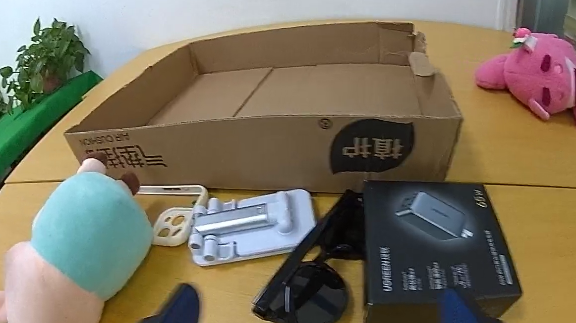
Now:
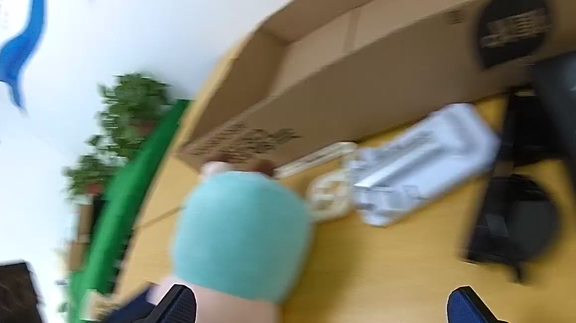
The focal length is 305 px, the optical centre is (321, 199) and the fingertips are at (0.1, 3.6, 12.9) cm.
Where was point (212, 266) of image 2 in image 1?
[63, 248]
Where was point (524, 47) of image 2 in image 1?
[378, 165]
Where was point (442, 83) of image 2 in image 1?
[297, 170]
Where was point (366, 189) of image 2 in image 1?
[197, 232]
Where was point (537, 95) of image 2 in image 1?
[363, 207]
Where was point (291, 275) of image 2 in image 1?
[120, 281]
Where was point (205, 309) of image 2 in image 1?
[47, 283]
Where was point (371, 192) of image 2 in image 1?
[201, 236]
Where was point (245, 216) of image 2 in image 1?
[100, 218]
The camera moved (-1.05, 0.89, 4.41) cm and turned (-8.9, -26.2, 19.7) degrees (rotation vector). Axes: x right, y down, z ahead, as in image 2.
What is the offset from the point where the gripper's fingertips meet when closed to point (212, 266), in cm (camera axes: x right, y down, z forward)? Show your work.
In image 1: (63, 248)
Lens distortion: too large to triangulate
Depth: about 18.2 cm
Right of the camera: about -6.9 cm
Down from the camera: about 4.3 cm
From the fingertips = (right, down, depth) - fingertips = (-6.9, 4.3, 18.2) - (0.1, 3.6, 12.9) = (-7.0, 0.7, 5.3) cm
Would closing now pinch that exact spot? no
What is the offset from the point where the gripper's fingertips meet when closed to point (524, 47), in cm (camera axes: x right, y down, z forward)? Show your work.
In image 1: (378, 165)
Lens distortion: too large to triangulate
Depth: about 15.2 cm
Right of the camera: about 13.7 cm
Down from the camera: about -10.2 cm
From the fingertips = (right, down, depth) - fingertips = (13.7, -10.2, 15.2) - (0.1, 3.6, 12.9) = (13.6, -13.8, 2.3) cm
Would closing now pinch that exact spot? no
